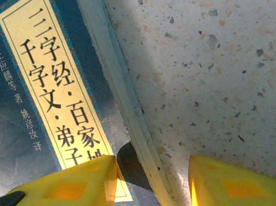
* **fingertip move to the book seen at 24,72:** 5.4 cm to the left / 3.2 cm up / 2.1 cm forward
